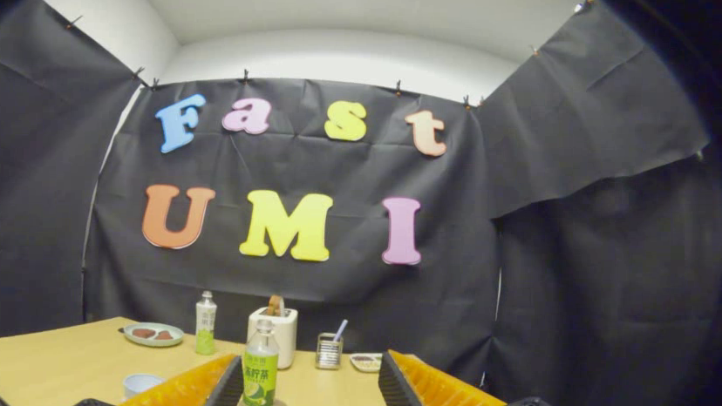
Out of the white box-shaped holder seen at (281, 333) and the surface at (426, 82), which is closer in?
The white box-shaped holder seen at (281, 333)
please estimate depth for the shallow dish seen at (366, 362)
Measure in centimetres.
69.0 cm
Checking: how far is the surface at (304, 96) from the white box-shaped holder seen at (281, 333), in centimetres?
120.3 cm
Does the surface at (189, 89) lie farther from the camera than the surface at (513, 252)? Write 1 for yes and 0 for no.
1
